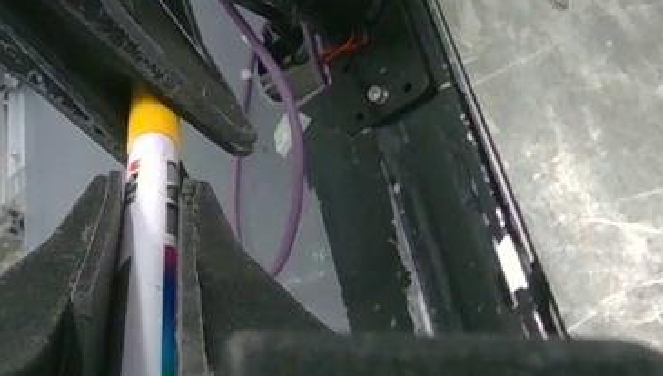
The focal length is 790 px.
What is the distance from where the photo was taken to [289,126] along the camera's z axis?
57.8 cm

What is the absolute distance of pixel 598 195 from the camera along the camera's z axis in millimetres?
445

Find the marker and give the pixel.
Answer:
(146,369)

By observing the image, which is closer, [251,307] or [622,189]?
[251,307]

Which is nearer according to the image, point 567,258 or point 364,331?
point 567,258

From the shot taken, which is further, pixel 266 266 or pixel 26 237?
pixel 26 237

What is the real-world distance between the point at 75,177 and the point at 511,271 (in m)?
0.47

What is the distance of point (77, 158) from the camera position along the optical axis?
778 millimetres

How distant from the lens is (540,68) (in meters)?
0.48

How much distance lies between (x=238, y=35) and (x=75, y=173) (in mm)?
250

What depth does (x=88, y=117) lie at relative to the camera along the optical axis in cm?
16.8

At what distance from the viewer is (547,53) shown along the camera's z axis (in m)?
0.48

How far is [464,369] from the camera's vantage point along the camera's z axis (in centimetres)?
3.6

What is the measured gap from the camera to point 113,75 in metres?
0.17

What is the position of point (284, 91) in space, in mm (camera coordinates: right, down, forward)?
(-36, -71, 582)

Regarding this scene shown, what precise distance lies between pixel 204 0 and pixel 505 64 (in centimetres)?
29.9

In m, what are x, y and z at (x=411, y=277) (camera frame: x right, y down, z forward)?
(0.045, 0.052, 0.498)

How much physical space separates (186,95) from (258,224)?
16.83 inches
